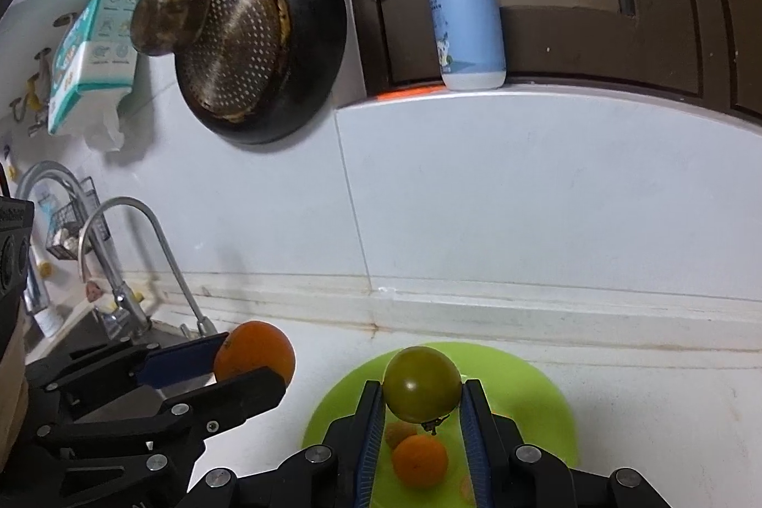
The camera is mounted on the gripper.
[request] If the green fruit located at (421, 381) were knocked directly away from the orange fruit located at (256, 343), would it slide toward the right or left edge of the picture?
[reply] right
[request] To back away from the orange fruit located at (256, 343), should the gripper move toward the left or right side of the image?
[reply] right
